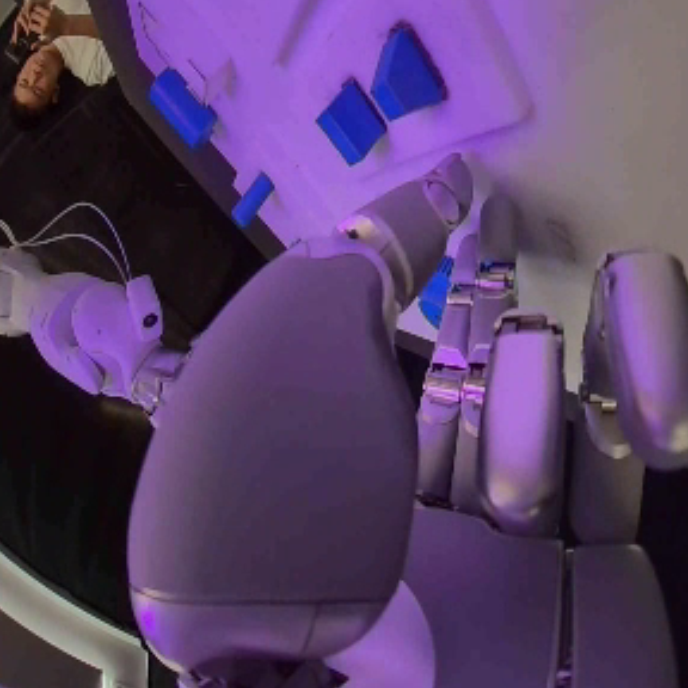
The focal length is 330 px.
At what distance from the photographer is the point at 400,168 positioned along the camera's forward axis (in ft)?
0.472

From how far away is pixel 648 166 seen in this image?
5.9cm

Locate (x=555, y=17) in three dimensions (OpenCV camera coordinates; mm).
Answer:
(49, -64, 51)

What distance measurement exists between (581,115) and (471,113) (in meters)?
0.034

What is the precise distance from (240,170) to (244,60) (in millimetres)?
167

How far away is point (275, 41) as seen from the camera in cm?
11.9

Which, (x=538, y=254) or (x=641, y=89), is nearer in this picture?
(x=641, y=89)

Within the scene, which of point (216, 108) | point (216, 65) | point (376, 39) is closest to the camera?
point (376, 39)

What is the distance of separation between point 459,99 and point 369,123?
40mm

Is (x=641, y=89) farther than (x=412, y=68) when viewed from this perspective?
No

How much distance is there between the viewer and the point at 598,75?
54mm

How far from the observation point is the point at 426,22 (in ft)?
0.237

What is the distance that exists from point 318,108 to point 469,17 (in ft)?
0.285

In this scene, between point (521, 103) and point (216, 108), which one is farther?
point (216, 108)

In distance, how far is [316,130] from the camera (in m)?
0.167

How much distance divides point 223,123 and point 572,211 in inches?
10.81

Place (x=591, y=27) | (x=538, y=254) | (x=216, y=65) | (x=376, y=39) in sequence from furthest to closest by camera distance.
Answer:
(x=216, y=65) → (x=538, y=254) → (x=376, y=39) → (x=591, y=27)

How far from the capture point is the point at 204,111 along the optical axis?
239 millimetres

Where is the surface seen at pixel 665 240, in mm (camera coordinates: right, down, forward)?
(102, -26, 69)

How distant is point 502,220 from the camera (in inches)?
4.25

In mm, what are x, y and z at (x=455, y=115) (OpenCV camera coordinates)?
(35, -59, 90)

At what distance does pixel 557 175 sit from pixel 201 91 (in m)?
0.210

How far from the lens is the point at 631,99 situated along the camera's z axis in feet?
0.167
